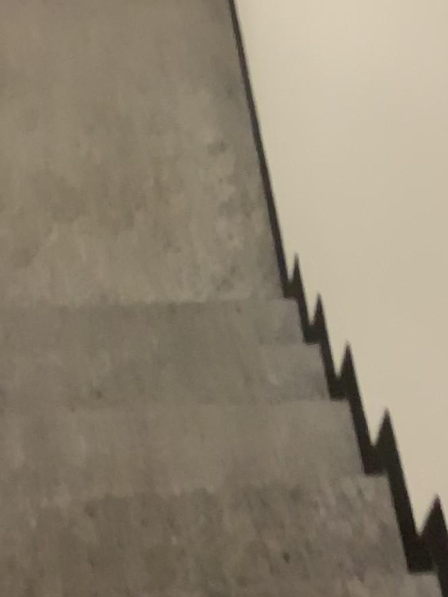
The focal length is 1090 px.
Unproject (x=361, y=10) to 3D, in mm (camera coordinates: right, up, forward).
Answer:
(311, 652, 2425)

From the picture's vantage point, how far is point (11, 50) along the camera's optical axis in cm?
415

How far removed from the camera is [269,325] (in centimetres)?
311

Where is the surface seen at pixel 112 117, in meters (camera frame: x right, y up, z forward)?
(-0.41, 0.66, 3.95)

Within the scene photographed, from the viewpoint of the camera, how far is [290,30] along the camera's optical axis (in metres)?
3.26

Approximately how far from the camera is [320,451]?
8.22 feet

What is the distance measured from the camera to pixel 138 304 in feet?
10.4

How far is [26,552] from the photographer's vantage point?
2118 millimetres

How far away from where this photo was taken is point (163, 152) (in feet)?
12.6

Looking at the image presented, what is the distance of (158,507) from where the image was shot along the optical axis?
2.27 m

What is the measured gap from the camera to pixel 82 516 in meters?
2.24
